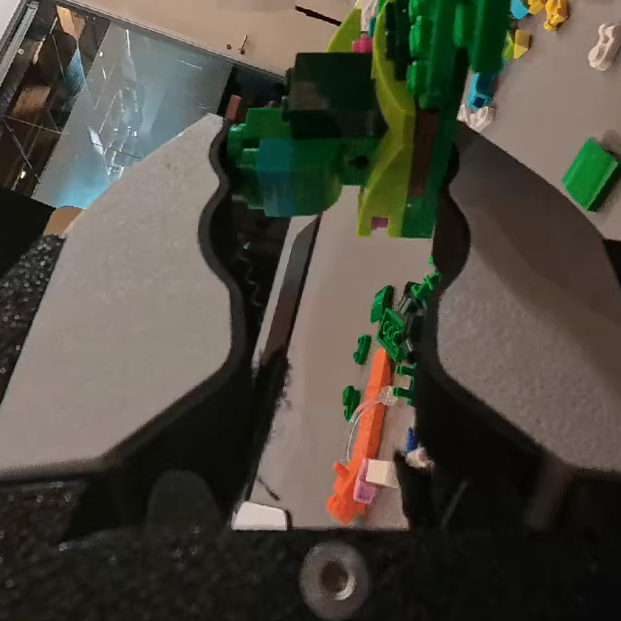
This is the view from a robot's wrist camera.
Operator: Does the spot at (x=415, y=483) or the spot at (x=555, y=309) sit farther from the camera?
Robot: The spot at (x=415, y=483)
Operator: What is the depth value of the spot at (x=20, y=248)?
Robot: 162.9 centimeters
Operator: Less than 600 centimeters between the lens and the spot at (x=99, y=178)?
Robot: Yes
Operator: what depth is the spot at (x=62, y=599) at
Robot: 5.6 centimeters
Operator: How much further from the lens than the spot at (x=591, y=555) is the spot at (x=186, y=196)?
Robot: 4.1 centimeters
